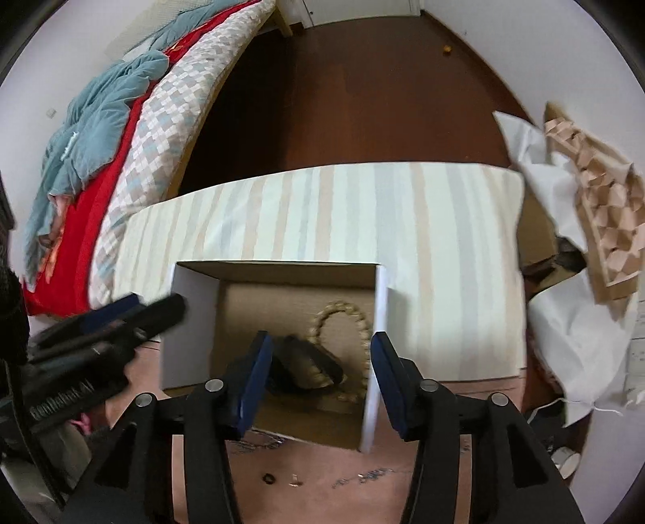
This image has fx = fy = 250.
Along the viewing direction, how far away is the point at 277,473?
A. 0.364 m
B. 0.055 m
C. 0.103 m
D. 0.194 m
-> D
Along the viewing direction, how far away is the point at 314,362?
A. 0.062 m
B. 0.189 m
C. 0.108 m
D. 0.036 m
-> B
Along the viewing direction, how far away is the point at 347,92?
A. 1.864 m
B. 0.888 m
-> B
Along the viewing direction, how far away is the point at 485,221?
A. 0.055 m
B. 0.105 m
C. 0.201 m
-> C
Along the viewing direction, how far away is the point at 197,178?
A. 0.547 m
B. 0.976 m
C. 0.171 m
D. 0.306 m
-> B
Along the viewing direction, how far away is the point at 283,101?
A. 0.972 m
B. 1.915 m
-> A
